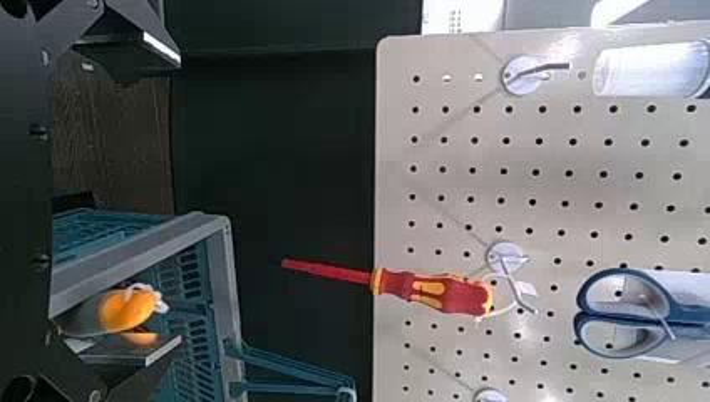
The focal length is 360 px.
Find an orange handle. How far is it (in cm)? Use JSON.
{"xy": [454, 295], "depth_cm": 29.6}
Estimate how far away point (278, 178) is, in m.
0.42
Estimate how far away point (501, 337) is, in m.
0.39
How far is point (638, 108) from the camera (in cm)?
31.5
